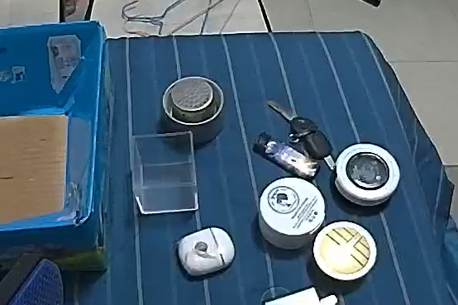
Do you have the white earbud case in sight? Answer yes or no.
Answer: Yes.
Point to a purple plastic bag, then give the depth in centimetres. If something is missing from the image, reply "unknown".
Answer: unknown
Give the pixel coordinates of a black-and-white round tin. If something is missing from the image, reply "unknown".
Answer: (365, 174)
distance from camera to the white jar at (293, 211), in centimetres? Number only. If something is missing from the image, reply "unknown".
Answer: 51.8
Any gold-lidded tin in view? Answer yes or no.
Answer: Yes.
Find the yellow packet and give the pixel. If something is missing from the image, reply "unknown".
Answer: unknown
